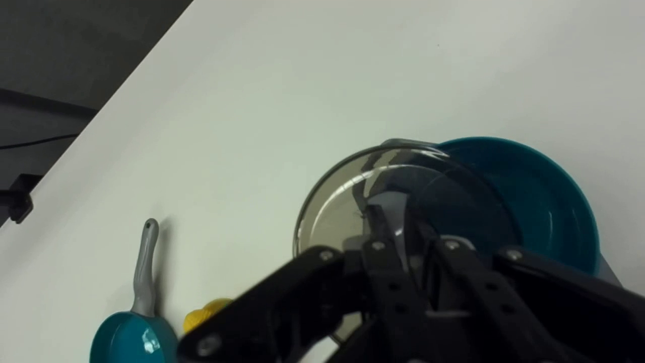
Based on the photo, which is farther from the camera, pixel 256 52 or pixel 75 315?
pixel 75 315

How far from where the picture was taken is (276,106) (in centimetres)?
35.5

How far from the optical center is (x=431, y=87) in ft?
0.967

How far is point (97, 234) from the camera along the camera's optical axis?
1.494 ft

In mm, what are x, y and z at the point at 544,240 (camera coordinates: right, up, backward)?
(148, -39, -248)

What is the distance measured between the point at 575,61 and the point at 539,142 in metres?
0.059

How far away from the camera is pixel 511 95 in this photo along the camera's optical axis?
0.270 m

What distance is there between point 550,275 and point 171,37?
0.439 m

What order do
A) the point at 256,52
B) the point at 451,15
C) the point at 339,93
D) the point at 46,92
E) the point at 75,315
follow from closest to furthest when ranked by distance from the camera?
the point at 451,15
the point at 339,93
the point at 256,52
the point at 75,315
the point at 46,92

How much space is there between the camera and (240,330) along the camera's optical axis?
88 mm

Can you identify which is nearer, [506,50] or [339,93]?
[506,50]

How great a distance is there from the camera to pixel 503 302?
0.297ft

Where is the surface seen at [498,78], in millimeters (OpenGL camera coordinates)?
(129, 77, -274)

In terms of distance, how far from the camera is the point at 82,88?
3.434 feet

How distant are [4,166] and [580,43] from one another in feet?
4.381

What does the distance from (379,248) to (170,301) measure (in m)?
0.344

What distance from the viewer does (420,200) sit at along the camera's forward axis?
173 millimetres

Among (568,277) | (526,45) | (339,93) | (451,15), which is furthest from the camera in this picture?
(339,93)

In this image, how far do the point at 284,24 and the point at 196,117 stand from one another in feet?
0.443

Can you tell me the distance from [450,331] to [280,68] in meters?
0.312

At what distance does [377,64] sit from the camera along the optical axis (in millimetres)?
315

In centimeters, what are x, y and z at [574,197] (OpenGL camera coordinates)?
(13.0, -0.8, -19.2)
